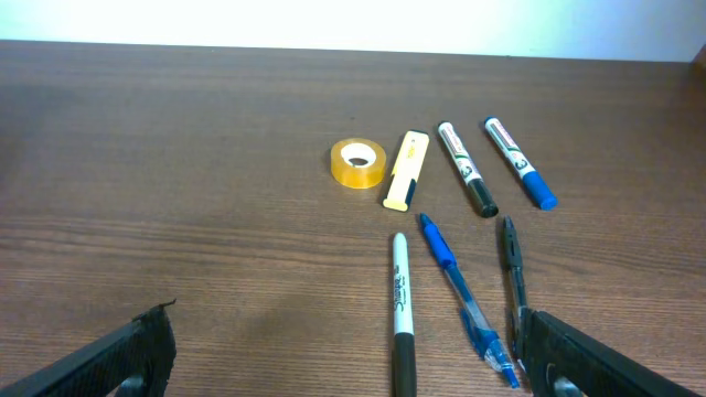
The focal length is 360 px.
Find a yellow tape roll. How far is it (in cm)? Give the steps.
Pixel: (359, 158)
Opposite edges: (331, 163), (385, 163)
Apparent span = 385 − 331 = 54 px
Actual span ≈ 5.1 cm
Depth = focal length × actual span / apparent span = 360 × 5.1 / 54 = 34.0 cm
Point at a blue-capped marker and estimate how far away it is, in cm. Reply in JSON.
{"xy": [537, 189], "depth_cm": 32.8}
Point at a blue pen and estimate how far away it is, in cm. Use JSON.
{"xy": [487, 342], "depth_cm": 22.6}
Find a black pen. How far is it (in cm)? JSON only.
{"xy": [511, 244], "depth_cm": 28.4}
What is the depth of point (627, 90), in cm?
50.1
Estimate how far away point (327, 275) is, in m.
0.269
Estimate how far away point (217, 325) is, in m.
0.238
